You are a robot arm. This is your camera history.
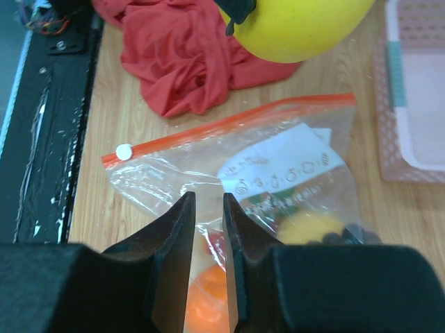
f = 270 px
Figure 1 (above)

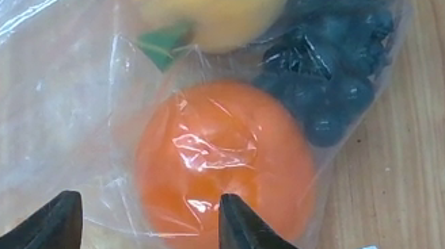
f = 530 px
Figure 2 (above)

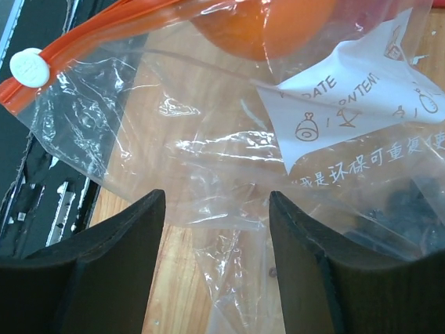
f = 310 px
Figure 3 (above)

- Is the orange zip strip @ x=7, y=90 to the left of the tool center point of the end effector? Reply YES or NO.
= YES
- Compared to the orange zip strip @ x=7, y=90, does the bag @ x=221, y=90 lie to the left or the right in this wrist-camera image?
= right
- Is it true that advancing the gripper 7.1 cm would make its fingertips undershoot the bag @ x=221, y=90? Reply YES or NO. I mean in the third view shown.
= YES
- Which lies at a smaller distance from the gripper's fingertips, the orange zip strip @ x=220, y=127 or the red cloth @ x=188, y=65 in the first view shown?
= orange zip strip
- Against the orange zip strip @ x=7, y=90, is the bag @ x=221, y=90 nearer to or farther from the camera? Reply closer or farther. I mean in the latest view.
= farther
